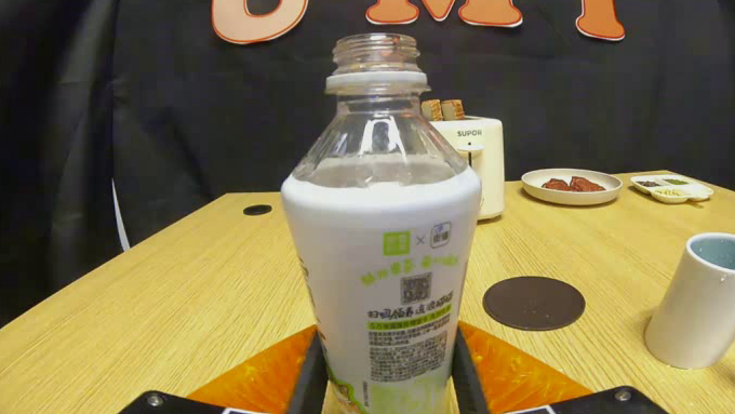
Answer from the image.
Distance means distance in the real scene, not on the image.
Question: Measure the straight-line distance from the point at [435, 213] to the point at [468, 80].
Answer: ~65.3 cm

Question: distance the point at [334, 139] and the point at [606, 139]
Answer: ~79.7 cm

Question: Compute the depth of the point at [535, 292] in camera coordinates.
Answer: ~25.9 cm

Question: depth from camera for the point at [582, 112]
Answer: ~64.0 cm

Question: What's the distance from my viewpoint to the point at [334, 139]?
Answer: ~9.4 cm

Question: please estimate depth for the point at [468, 80]
Answer: ~64.0 cm

